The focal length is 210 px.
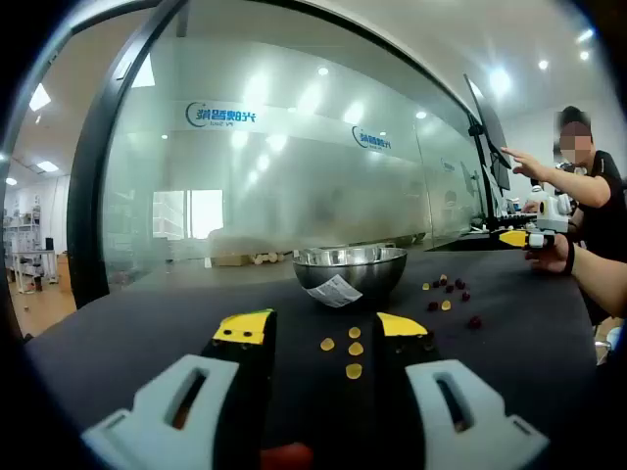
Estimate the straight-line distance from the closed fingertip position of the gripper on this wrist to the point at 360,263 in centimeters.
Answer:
14.9

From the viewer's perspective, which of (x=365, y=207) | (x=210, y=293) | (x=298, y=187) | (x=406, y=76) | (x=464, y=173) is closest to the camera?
(x=210, y=293)

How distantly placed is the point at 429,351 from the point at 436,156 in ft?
4.97

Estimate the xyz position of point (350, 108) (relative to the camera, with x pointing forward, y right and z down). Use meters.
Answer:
(0.844, 0.142, -0.545)

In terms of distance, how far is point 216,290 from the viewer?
487 millimetres

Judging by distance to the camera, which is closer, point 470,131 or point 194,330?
point 194,330

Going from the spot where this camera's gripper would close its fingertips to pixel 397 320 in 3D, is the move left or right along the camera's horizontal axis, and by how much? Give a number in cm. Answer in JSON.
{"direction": "right", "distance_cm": 4.3}

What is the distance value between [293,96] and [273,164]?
0.31m

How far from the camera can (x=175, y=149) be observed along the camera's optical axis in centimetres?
48.9

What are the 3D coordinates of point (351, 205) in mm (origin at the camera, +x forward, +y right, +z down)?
(811, 125, -82)

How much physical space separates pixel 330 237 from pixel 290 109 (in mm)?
512

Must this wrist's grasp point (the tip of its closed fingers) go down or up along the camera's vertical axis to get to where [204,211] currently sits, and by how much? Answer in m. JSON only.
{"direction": "up", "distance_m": 0.091}

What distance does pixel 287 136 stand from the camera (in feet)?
2.24

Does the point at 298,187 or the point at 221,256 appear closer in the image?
the point at 221,256

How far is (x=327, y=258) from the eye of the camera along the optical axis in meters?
0.43

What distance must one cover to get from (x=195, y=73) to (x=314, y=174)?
62.0 centimetres

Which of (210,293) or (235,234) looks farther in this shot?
(235,234)

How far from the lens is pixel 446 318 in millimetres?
225

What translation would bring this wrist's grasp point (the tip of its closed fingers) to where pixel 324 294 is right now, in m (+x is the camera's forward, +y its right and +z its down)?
(0.167, 0.010, 0.049)

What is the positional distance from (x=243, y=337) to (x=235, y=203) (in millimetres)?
568

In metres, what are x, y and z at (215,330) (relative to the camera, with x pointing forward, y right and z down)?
(0.249, -0.154, 0.154)

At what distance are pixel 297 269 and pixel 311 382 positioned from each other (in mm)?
192

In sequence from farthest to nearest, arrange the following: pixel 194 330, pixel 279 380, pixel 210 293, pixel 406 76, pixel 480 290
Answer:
pixel 406 76, pixel 210 293, pixel 480 290, pixel 194 330, pixel 279 380

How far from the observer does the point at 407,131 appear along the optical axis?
3.488ft

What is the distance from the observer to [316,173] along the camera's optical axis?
0.74 m

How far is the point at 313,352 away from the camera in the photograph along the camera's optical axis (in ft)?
0.65

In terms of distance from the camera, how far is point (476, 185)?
1.81 meters
